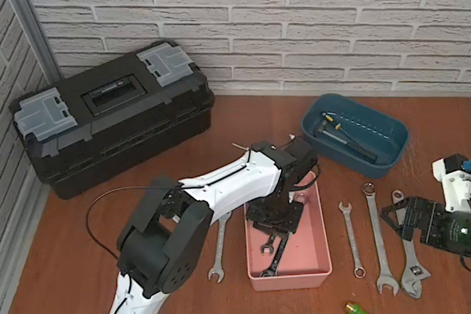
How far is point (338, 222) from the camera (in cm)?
99.5
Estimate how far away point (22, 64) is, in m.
1.077
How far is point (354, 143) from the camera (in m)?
1.122
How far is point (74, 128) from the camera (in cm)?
92.4
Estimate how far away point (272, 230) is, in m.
0.869
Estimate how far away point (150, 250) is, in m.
0.569
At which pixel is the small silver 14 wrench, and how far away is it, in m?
(359, 270), 0.913 m
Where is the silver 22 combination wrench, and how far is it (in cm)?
(386, 280), 90.4 cm
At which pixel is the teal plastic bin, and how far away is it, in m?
(350, 134), 1.137 m
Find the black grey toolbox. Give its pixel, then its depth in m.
(79, 130), 0.921 m
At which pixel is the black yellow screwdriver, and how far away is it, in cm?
(327, 115), 116.1 cm
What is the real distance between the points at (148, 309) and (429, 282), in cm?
58.0
